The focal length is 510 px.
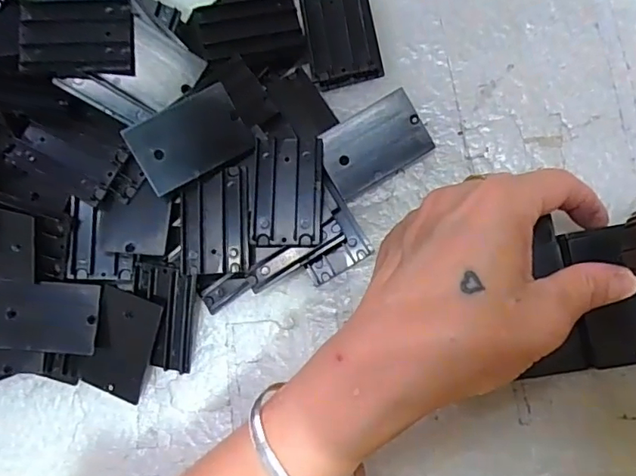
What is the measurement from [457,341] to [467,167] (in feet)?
0.404

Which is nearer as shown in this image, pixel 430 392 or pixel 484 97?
pixel 430 392

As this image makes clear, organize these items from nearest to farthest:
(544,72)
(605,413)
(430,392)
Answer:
(430,392), (605,413), (544,72)

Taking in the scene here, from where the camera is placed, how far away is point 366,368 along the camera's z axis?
17.4 cm

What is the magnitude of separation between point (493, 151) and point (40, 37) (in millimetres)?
234

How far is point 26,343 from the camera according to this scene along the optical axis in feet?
0.873

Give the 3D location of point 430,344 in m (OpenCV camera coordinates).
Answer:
(0.037, 0.036, 0.169)

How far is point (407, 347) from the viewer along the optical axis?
170mm

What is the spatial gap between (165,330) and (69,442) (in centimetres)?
8.2

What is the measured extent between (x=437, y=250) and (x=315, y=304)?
9.6cm

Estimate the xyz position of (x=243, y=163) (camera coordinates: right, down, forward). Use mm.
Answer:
(-38, -38, 264)

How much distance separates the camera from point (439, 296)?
17.5 cm

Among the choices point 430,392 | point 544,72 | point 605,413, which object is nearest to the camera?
point 430,392

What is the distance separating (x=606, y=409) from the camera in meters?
0.234

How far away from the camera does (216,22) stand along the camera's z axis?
275 millimetres

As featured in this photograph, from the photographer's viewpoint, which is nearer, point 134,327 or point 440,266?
point 440,266

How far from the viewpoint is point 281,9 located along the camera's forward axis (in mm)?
282

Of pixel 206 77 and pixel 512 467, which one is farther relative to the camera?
pixel 206 77

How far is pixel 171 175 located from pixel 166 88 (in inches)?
1.89

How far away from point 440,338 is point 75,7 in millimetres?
231

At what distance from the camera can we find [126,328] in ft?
0.892

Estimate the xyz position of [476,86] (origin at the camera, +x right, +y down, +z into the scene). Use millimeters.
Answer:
(84, -80, 269)

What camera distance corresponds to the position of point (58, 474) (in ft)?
0.899
